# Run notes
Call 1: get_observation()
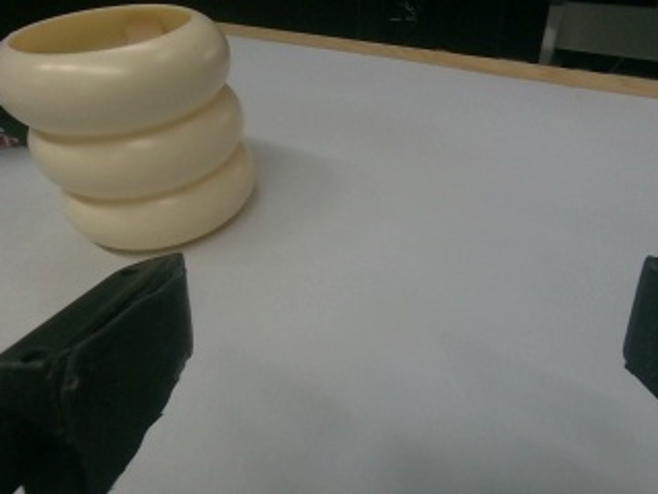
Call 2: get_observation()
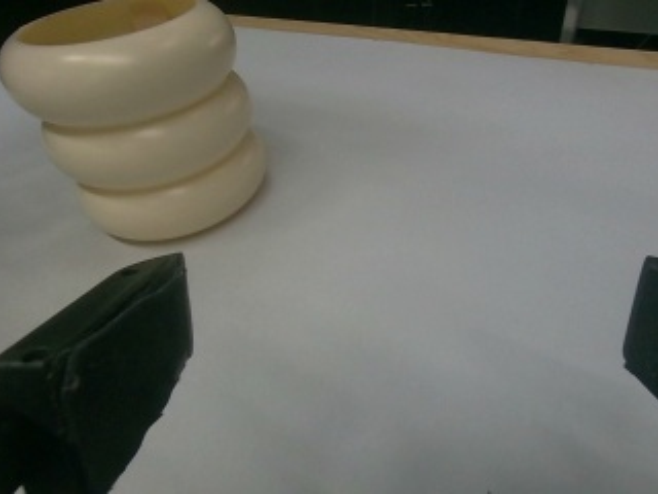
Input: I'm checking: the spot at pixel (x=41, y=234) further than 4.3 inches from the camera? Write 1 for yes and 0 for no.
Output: 1
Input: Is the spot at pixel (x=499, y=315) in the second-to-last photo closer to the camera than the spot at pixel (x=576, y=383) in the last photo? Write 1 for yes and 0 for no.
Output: 0
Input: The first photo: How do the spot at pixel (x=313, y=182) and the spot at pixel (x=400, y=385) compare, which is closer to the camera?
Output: the spot at pixel (x=400, y=385)
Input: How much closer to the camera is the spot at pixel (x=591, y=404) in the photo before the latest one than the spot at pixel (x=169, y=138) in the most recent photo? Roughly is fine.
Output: 2 inches
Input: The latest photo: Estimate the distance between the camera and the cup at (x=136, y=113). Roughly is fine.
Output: approx. 8 inches
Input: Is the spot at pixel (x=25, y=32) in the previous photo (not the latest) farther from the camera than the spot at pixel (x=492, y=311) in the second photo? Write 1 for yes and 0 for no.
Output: 1
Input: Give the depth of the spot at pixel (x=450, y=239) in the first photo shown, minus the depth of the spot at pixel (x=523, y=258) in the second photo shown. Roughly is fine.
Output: 1 inch
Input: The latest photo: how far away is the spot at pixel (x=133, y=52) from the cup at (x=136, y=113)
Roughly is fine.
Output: approx. 1 inch
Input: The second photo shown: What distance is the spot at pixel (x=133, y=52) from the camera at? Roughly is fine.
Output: approx. 7 inches
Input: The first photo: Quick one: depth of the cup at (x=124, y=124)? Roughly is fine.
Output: approx. 7 inches
